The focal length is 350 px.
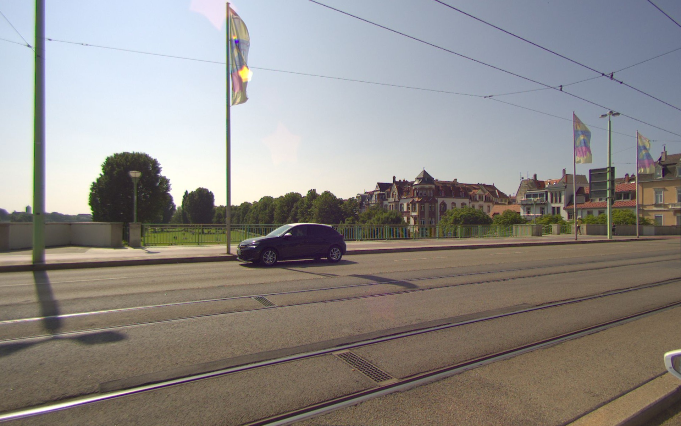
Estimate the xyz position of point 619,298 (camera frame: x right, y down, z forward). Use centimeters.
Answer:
(489, 141, 617)

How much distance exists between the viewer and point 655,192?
186ft

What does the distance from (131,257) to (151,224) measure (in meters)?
5.45

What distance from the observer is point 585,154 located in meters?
27.4

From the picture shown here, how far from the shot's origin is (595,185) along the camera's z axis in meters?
31.8

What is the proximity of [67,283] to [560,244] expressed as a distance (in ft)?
77.8

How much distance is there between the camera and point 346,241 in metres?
13.5

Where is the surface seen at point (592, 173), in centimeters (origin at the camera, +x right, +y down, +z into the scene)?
(2284, -374, 3202)

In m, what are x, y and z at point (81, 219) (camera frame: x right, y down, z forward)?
(-12.38, 0.17, 16.53)

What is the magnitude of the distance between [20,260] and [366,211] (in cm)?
6902

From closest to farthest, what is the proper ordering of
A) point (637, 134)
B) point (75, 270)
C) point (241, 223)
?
point (75, 270) < point (241, 223) < point (637, 134)

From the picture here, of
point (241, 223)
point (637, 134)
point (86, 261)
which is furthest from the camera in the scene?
point (637, 134)

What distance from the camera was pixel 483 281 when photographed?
7.78 m

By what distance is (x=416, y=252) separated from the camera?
15.6 meters

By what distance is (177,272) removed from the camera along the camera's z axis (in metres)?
9.51

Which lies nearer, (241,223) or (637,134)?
(241,223)

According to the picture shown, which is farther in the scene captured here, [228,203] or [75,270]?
[228,203]

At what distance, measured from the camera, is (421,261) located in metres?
12.0

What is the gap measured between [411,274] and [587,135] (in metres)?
26.9

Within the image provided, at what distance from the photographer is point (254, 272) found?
9.41 m

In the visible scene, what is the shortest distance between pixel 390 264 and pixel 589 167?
30.4 m

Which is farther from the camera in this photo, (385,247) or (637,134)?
(637,134)

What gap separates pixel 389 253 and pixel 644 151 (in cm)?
3302
